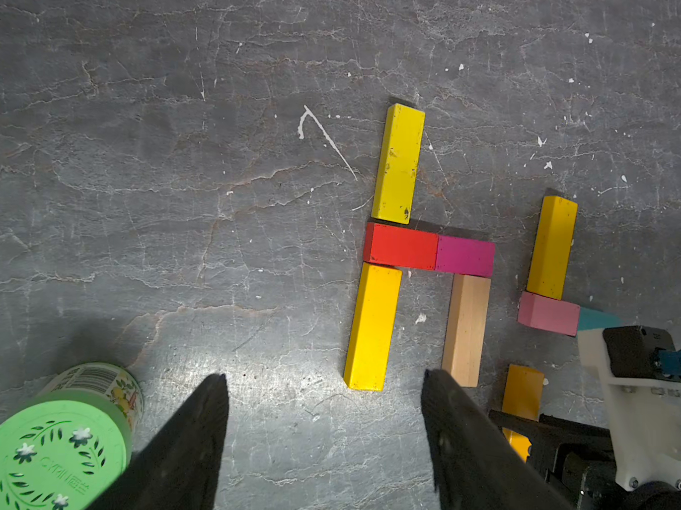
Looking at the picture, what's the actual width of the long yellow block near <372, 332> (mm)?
33 mm
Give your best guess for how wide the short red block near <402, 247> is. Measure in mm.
29 mm
